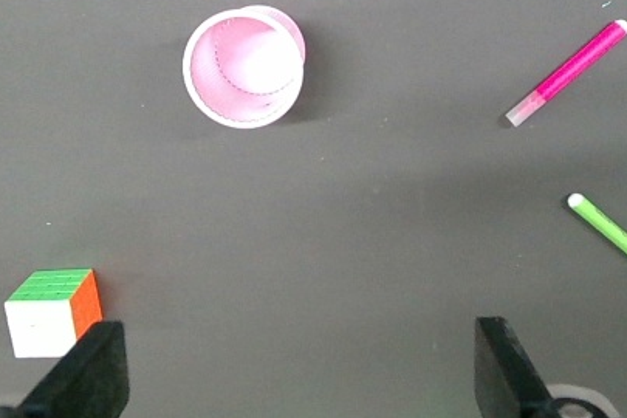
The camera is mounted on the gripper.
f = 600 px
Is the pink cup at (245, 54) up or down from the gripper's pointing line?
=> Up
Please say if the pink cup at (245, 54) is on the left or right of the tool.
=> Left
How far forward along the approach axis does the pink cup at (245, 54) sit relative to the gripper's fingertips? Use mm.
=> Roughly 387 mm
